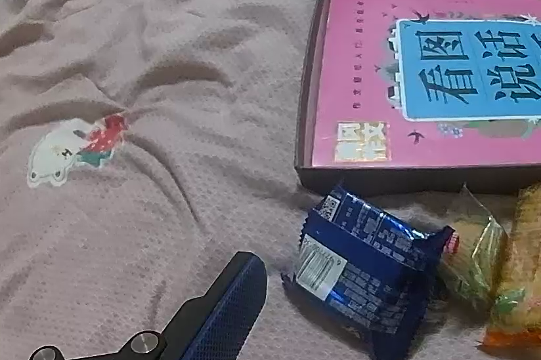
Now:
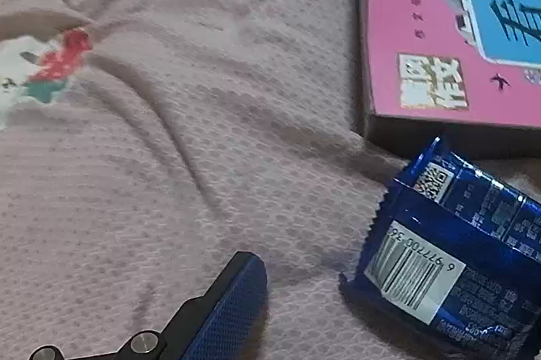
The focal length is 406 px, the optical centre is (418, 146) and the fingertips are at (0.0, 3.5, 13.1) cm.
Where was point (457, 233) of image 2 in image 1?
[341, 240]
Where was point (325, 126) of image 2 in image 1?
[273, 176]
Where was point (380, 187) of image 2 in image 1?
[306, 215]
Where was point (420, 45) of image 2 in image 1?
[355, 114]
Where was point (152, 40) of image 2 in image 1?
[169, 122]
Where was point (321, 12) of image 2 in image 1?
[284, 96]
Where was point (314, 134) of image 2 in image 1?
[267, 182]
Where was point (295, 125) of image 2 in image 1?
[255, 177]
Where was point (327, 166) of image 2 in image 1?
[278, 203]
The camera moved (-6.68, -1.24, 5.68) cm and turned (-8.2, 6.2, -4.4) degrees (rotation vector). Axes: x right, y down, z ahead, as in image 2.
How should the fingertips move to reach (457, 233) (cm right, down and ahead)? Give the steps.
Match in image 1: (341, 240)
Lens distortion: small
Corrected for the turn = (341, 240) rotated by (8.2, -6.2, 4.4) degrees = (292, 174)
Parallax in x = 292 − 457 = -165 px
Pixels from centre = 292 − 418 = -126 px
Depth = (focal length × move right − pixels from centre × move ahead) / parallax = (406 × (-6.68) − (-126) × 5.68) / (-165) = (-2712.08 − (-715.68)) / (-165) = -1996.4 / (-165) = 12.1 cm
Right of the camera = (x − centre x) × depth / focal length = (457 − 418) × 12.1 / 406 = 1.2 cm
Down from the camera = (y − centre y) × depth / focal length = (233 − 146) × 12.1 / 406 = 2.6 cm
From the fingertips = (right, down, depth) − fingertips = (1.2, 2.6, 12.1) − (0.0, 3.5, 13.1) = (1.2, -0.9, -1.0) cm
If I closed now, would that point be between the fingertips? maybe
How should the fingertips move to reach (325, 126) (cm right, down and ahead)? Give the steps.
Match in image 1: (273, 176)
Lens distortion: too large to triangulate
Depth ≈ 14.5 cm
Right of the camera = (x − centre x) × depth / focal length = (325 − 418) × 14.5 / 406 = -3.3 cm
Down from the camera = (y − centre y) × depth / focal length = (126 − 146) × 14.5 / 406 = -0.7 cm
From the fingertips = (right, down, depth) − fingertips = (-3.3, -0.7, 14.5) − (0.0, 3.5, 13.1) = (-3.3, -4.2, 1.4) cm
If I closed now, would that point be between the fingertips? no
